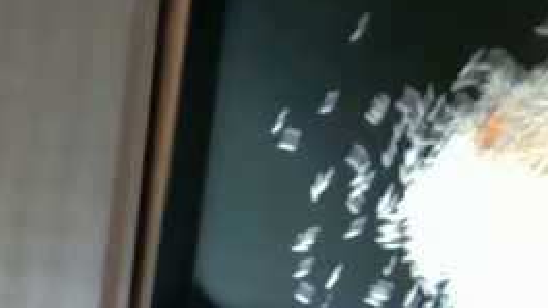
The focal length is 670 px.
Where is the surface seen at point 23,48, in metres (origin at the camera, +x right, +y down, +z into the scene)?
(-0.111, -0.047, 0.285)

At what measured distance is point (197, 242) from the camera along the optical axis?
0.274 meters

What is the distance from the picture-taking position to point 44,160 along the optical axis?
11.04 inches

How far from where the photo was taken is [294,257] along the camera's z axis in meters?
0.276

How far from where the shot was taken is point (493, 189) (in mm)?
277

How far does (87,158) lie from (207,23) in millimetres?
76

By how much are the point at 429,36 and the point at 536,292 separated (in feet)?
0.350

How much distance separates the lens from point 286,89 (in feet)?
0.929

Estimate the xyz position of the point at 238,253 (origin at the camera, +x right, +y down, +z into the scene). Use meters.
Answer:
(-0.015, 0.040, 0.276)

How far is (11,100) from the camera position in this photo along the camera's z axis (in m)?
0.283

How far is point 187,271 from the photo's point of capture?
0.271 m

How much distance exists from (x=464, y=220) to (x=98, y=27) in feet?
0.557

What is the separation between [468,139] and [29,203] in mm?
182

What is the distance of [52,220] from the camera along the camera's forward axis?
278mm

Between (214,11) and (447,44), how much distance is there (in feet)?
0.311

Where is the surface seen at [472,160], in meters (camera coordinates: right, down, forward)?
(0.075, 0.002, 0.279)

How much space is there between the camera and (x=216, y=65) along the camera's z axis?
282 mm

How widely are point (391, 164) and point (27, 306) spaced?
16.2cm
